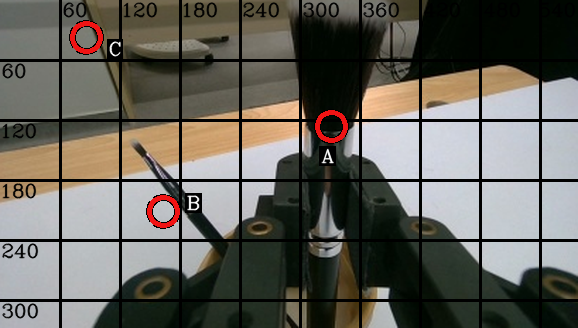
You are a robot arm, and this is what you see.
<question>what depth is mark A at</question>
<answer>7.9 centimetres</answer>
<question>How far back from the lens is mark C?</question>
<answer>105.4 centimetres</answer>
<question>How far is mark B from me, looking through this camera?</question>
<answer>24.7 centimetres</answer>
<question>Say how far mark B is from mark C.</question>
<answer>110.8 centimetres</answer>
